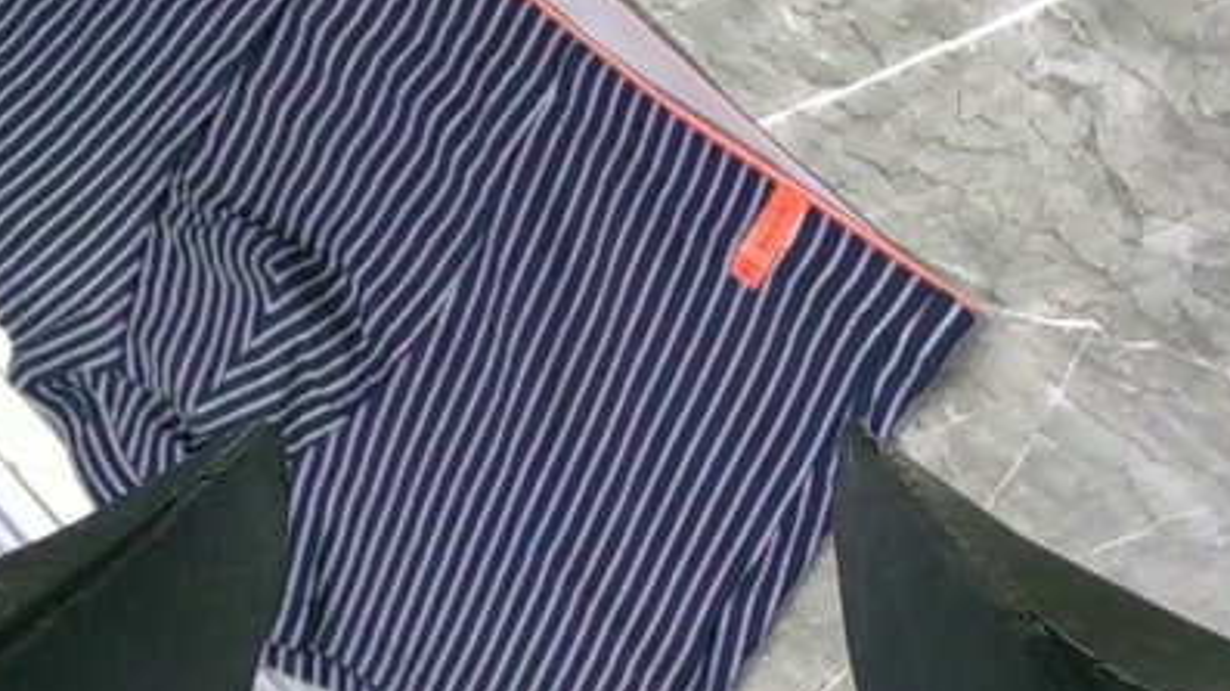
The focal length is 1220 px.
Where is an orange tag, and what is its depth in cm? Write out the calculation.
Location: (776, 227)
Opposite edges: (740, 283), (797, 191)
Apparent size = sqrt((797 - 740)**2 + (283 - 191)**2) = 108 px
Real size ~ 3.0 cm
Distance from the camera = focal length * real size / apparent size = 1220 * 3.0 / 108 = 33.9 cm
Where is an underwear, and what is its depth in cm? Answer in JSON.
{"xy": [280, 134], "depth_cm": 39.4}
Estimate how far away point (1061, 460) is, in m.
0.332
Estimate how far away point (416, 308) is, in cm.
38.5
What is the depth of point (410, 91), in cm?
37.2
